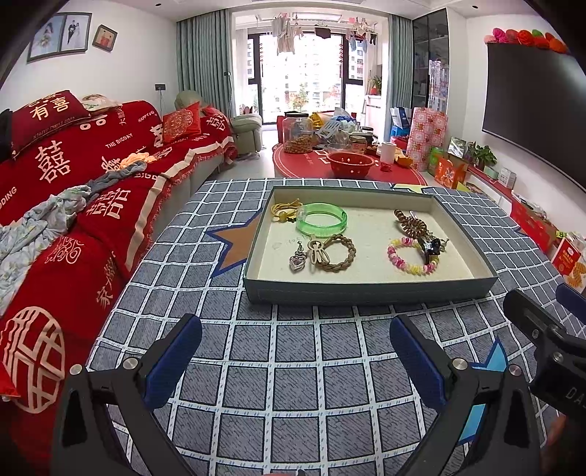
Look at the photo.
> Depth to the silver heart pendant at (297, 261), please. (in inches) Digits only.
10.2
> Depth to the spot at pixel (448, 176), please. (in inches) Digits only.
72.0
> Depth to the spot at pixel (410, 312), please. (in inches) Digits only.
8.1
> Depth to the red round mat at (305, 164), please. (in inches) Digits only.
36.9
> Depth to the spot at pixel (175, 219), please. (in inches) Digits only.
13.9
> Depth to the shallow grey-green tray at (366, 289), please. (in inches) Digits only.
7.8
